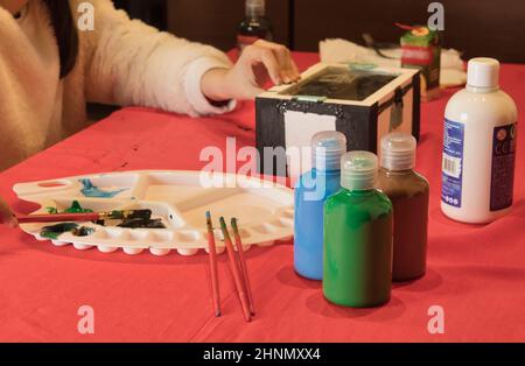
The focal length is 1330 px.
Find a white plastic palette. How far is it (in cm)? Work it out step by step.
Position in the image: (168, 206)
Endpoints: (19, 197), (292, 211)
Apparent size = sqrt((292 - 19)^2 + (211 - 197)^2) = 273 px
Physical size: about 31.2 cm
Depth = focal length * physical size / apparent size = 1330 * 31.2 / 273 = 152.0 cm
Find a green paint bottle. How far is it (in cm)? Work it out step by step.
Position in the image: (358, 237)
Endpoints: (357, 307), (358, 152)
Apparent size = sqrt((358 - 357)^2 + (307 - 152)^2) = 155 px
Physical size: about 14.6 cm
Depth = focal length * physical size / apparent size = 1330 * 14.6 / 155 = 125.3 cm
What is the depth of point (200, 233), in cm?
141.5
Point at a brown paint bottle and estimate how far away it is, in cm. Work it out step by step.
Position in the image: (405, 205)
Endpoints: (397, 133), (413, 279)
Apparent size = sqrt((413 - 397)^2 + (279 - 133)^2) = 147 px
Physical size: about 14.5 cm
Depth = focal length * physical size / apparent size = 1330 * 14.5 / 147 = 131.2 cm
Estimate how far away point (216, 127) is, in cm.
185.7
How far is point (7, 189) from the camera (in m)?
1.60
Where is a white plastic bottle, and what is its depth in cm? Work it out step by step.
Position in the image: (478, 148)
Endpoints: (474, 223), (484, 58)
Apparent size = sqrt((484 - 474)^2 + (223 - 58)^2) = 165 px
Physical size: about 17.8 cm
Depth = focal length * physical size / apparent size = 1330 * 17.8 / 165 = 143.5 cm
